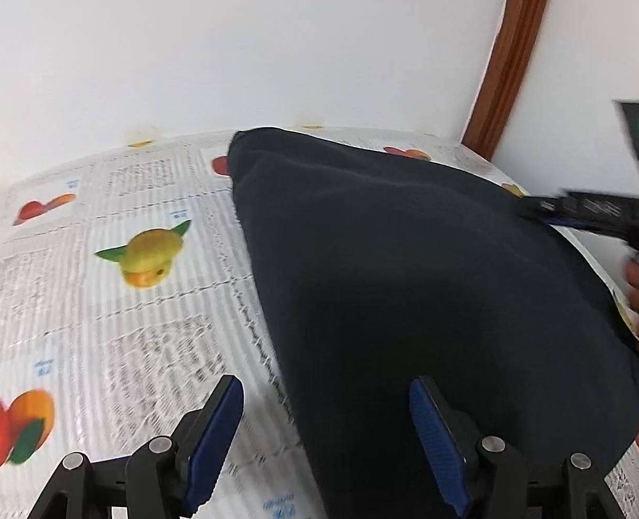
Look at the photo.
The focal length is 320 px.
### Can you tell how far the surface at 567,347 is from the camera?
Options: 33.3 cm | 15.3 cm
15.3 cm

### Find the distance between the surface at 88,328 and the camera.
Options: 29.0 cm | 17.2 cm | 48.7 cm | 10.3 cm
17.2 cm

### Check whether the surface at 396,446 lies at a greater depth than the dark navy garment at 425,291.
Options: No | Yes
No

### I need to know which of the surface at 522,374 and the fruit-print tablecloth at 71,291 is farther from the camera.
Options: the fruit-print tablecloth at 71,291 | the surface at 522,374
the fruit-print tablecloth at 71,291

### Depth to the surface at 206,459, please.
Options: 7.0 cm | 11.0 cm
7.0 cm

